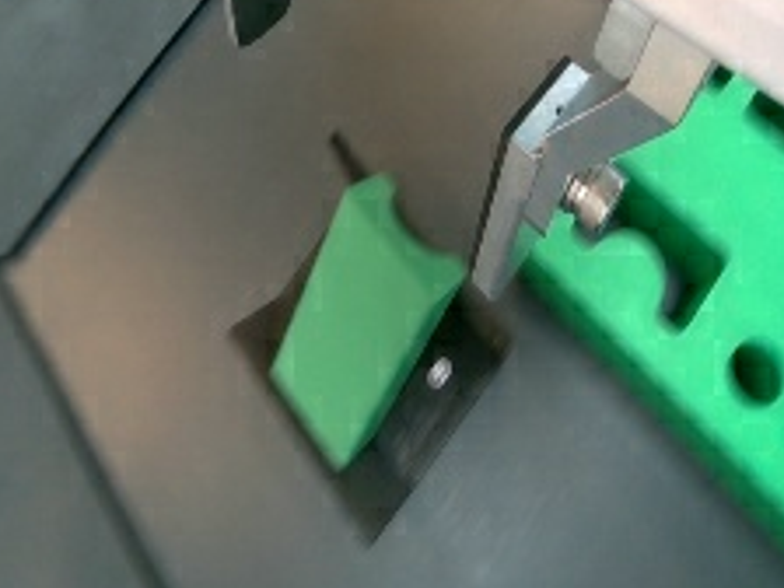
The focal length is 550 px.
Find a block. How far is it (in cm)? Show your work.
Pixel: (372, 299)
Opposite edges: (305, 290), (417, 355)
Size in the image = sqrt((417 - 305)^2 + (355 - 290)^2) = 129 px
Actual size ≈ 6.3 cm
Depth = focal length * actual size / size in the image = 550 * 6.3 / 129 = 26.9 cm
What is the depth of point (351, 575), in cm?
31.4
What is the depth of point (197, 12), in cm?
41.4
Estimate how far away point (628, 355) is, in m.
0.263
